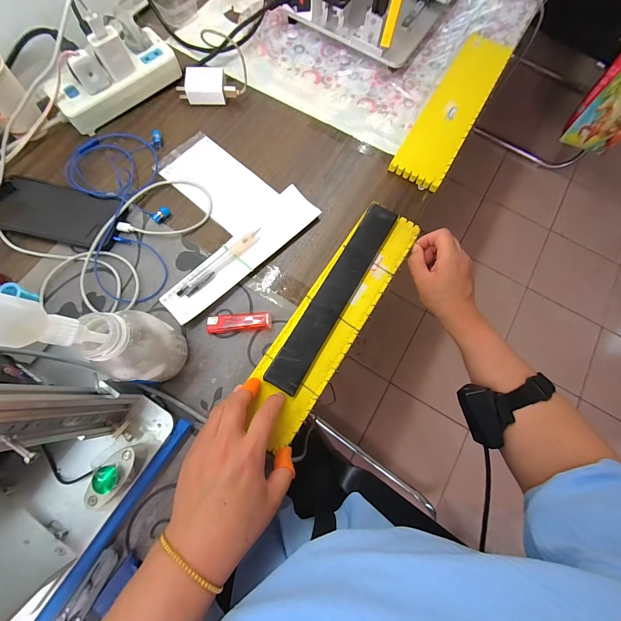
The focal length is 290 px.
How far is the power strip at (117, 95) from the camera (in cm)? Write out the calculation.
Edge pixels: (61, 112), (166, 43)
True size ≈ 19.6 cm
Size in the image = √((166 − 61)² + (112 − 43)²) = 126 px
Distance from the camera = focal length × true size ÷ size in the image = 290 × 19.6 ÷ 126 = 45.1 cm
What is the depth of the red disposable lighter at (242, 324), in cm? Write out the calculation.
Edge pixels: (206, 325), (271, 320)
True size ≈ 8.2 cm
Size in the image = √((271 − 206)² + (325 − 320)²) = 65 px
Distance from the camera = focal length × true size ÷ size in the image = 290 × 8.2 ÷ 65 = 36.6 cm
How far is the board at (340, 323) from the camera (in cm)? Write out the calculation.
Edge pixels: (411, 220), (269, 447)
True size ≈ 33.9 cm
Size in the image = √((411 − 269)² + (447 − 220)²) = 268 px
Distance from the camera = focal length × true size ÷ size in the image = 290 × 33.9 ÷ 268 = 36.7 cm
